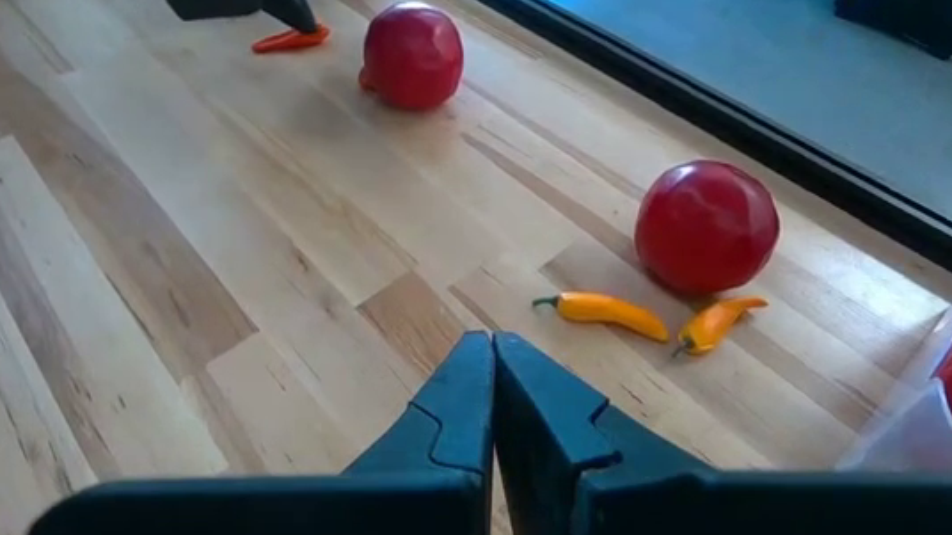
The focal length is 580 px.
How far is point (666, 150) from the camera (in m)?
0.388
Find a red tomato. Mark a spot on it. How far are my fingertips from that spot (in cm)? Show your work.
Where the fingertips would meet: pixel (500, 357), depth: about 10.9 cm
Red tomato: pixel (709, 217), depth: about 27.6 cm
Ahead = object depth - fingertip depth = 27.6 - 10.9 = 16.7 cm
Right of the fingertips: about 11.7 cm
Down from the fingertips: about -3.8 cm
Total distance = sqrt(ahead^2 + right^2 + down^2) = sqrt(16.7^2 + 11.7^2 + (-3.8)^2) = 20.7 cm
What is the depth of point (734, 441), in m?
0.259
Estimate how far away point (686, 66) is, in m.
2.047
